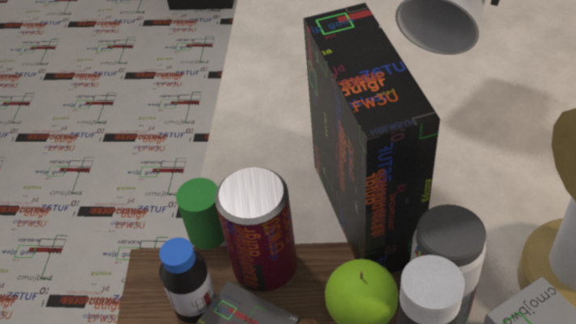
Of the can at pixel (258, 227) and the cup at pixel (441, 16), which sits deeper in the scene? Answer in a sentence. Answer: Between the can at pixel (258, 227) and the cup at pixel (441, 16), the more distant from the lens is the cup.
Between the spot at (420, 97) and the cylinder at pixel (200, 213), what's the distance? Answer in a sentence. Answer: From the spot at (420, 97) to the cylinder at pixel (200, 213) it is 0.252 m.
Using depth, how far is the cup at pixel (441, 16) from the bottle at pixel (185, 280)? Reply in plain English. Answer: Straight-line distance, the cup at pixel (441, 16) to the bottle at pixel (185, 280): 0.407 m.
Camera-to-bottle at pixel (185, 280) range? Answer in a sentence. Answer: The picture puts the bottle at pixel (185, 280) at a depth of 0.602 m.
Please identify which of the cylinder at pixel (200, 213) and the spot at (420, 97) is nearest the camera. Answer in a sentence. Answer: In the comparison between the cylinder at pixel (200, 213) and the spot at (420, 97), the closer to the camera is the spot at (420, 97).
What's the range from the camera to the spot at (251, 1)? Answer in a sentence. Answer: In camera coordinates, the spot at (251, 1) has a depth of 0.998 m.
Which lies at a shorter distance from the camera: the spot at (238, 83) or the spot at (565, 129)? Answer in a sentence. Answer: Looking at the spot at (238, 83) and the spot at (565, 129), what sits nearer the lens is the spot at (565, 129).
